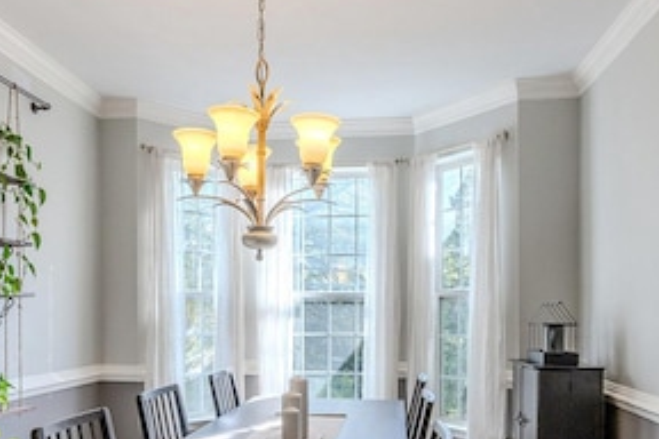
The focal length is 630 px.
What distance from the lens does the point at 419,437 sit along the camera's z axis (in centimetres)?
225

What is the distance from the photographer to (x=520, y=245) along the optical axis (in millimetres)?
3998

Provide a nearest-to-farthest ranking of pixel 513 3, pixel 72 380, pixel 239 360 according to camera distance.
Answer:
1. pixel 513 3
2. pixel 72 380
3. pixel 239 360

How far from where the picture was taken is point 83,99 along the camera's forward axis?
414 centimetres

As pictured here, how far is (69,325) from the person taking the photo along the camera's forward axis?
12.4 ft

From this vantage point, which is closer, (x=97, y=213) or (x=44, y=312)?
(x=44, y=312)

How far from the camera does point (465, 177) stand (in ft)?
14.5

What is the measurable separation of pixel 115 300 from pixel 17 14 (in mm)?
1851

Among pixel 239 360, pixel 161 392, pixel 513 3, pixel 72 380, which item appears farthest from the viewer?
pixel 239 360

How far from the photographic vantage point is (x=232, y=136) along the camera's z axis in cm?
220

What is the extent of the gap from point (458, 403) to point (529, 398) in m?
0.96

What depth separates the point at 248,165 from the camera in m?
2.59

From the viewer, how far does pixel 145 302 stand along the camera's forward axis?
4.17 meters

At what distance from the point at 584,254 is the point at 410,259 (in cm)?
115

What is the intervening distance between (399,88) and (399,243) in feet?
3.51

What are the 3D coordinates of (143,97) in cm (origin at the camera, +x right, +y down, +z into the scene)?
(-126, -79, 434)

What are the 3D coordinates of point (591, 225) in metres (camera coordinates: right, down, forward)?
(1.52, 0.06, 3.77)

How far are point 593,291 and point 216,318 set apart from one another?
2.50 metres

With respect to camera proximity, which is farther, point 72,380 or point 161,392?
point 72,380

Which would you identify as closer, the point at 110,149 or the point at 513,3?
the point at 513,3

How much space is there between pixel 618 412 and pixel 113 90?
359 cm

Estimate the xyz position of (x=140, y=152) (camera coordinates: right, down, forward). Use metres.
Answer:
(-1.30, -0.43, 4.36)

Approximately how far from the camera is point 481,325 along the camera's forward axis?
4.02 meters
